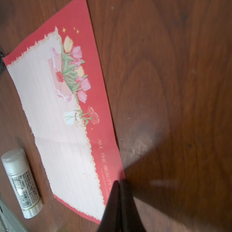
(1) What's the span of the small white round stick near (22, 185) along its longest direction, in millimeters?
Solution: roughly 100 mm
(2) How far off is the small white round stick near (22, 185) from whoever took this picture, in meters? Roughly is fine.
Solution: roughly 0.18 m
